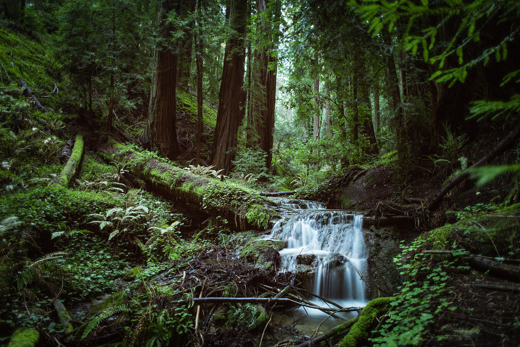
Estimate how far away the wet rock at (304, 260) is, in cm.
440.6
